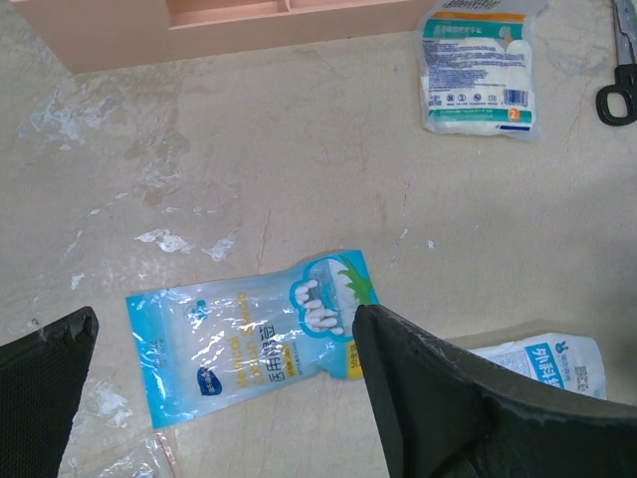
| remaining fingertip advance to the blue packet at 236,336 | 7.1 centimetres. |
